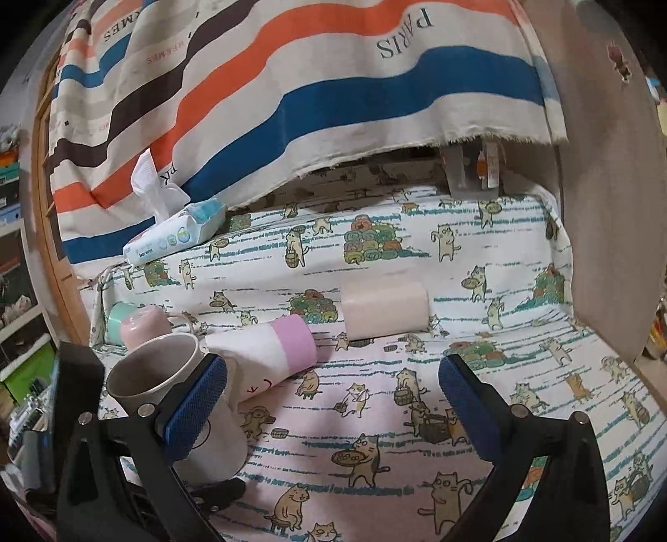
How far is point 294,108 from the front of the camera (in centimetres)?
25.6

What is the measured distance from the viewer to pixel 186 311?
0.403 meters

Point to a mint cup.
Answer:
[119, 316]

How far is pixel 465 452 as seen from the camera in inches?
5.64

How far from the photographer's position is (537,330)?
24.7 cm

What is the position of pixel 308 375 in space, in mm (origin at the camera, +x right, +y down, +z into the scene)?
(-28, 106, 274)

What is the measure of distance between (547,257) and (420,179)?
26.3 centimetres

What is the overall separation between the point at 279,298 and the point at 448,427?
287mm

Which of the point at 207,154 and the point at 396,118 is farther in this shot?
the point at 207,154

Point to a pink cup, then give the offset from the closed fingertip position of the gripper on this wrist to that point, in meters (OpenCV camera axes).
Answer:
[141,325], offset (-0.262, 0.023, 0.143)

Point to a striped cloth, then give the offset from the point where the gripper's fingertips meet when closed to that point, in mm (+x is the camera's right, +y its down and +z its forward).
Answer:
[291,84], offset (-52, -278, 112)

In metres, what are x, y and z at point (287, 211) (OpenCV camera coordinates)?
(-0.079, -0.122, 0.427)

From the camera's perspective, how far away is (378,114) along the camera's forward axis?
281mm

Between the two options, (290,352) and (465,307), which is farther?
(465,307)

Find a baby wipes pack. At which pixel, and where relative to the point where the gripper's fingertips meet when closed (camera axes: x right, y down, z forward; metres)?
(175, 237), offset (-0.260, -0.108, 0.228)

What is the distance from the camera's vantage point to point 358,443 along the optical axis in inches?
6.97

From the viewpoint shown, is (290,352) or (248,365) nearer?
(248,365)

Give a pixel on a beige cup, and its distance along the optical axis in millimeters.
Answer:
(384, 308), 294 millimeters

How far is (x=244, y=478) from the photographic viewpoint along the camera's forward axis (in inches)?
5.98

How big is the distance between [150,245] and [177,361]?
0.298 m

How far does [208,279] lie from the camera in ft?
1.202

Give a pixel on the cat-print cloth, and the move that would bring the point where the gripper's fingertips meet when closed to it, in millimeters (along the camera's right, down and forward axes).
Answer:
(375, 437), offset (33, 91, 50)

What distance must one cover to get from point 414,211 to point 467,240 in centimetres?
8.3
